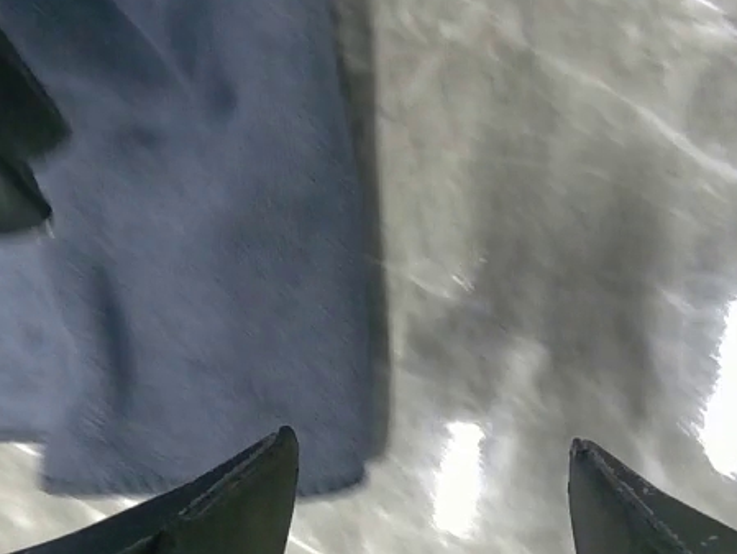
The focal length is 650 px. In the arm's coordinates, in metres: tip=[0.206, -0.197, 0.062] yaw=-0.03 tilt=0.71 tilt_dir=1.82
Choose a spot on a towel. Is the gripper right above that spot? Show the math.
Towel: pixel (184, 319)
Spot straight below the gripper: (479, 398)
Gap right in the image: about -0.101 m
Gap up in the image: about 0.021 m
Image right, in the arm's axes = (cos(yaw), sin(yaw)) = (cos(-0.03), sin(-0.03)) = (1.000, -0.030)
Image up, in the arm's axes = (-sin(yaw), cos(yaw)) = (0.030, 1.000)
Move = gap right * image right + gap up * image up = -0.101 * (1.000, -0.030) + 0.021 * (0.030, 1.000) = (-0.100, 0.024) m
Goal = tip + move = (0.206, -0.197) + (-0.100, 0.024) = (0.106, -0.173) m
Distance to move = sqrt((-0.100)^2 + 0.024^2) = 0.103 m
Lined up (within 0.02 m)? 0.103 >= 0.02, so no
